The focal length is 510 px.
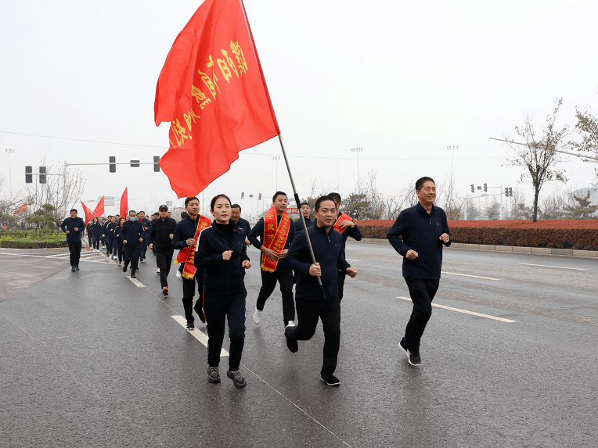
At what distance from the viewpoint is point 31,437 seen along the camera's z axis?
3.56 m

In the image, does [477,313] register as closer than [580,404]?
No

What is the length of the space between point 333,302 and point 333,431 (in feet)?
4.22

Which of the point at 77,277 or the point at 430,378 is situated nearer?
the point at 430,378

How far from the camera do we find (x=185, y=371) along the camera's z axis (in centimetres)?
503

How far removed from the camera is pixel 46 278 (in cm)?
1370

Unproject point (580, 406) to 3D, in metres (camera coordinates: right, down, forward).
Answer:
(2.14, 1.39, 3.81)

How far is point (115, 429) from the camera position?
3.66 m

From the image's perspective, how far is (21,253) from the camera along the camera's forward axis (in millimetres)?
25097

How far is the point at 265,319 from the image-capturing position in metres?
7.59

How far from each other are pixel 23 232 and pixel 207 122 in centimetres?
3777

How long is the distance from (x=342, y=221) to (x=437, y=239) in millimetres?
1627

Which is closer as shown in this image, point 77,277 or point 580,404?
point 580,404

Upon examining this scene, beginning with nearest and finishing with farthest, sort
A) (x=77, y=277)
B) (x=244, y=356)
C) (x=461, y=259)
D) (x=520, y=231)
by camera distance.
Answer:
(x=244, y=356)
(x=77, y=277)
(x=461, y=259)
(x=520, y=231)

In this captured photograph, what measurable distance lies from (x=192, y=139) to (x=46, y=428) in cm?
285

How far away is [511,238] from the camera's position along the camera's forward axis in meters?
21.5

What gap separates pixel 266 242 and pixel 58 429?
371 centimetres

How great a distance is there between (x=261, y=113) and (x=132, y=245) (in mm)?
9640

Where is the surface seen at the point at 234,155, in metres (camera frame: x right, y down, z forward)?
(-0.62, -0.65, 4.92)

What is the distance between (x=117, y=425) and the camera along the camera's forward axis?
3733mm

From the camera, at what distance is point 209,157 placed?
16.8 ft

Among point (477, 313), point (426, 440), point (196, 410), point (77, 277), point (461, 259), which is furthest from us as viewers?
point (461, 259)

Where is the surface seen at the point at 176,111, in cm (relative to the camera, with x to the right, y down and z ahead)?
(-130, -120, 548)
